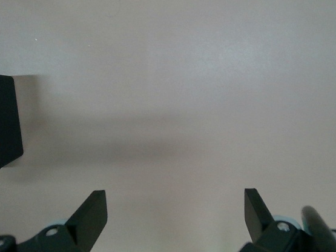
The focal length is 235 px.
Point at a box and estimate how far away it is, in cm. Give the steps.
Position in the image: (4, 118)
Endpoints: (9, 76), (9, 162)
Size in pixels = 162 − 76 = 86 px
Actual size ≈ 22.3 cm
Depth = focal length × actual size ÷ size in pixels = 235 × 22.3 ÷ 86 = 60.9 cm
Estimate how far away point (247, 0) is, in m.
0.602
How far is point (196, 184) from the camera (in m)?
0.660
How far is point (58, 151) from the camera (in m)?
0.652
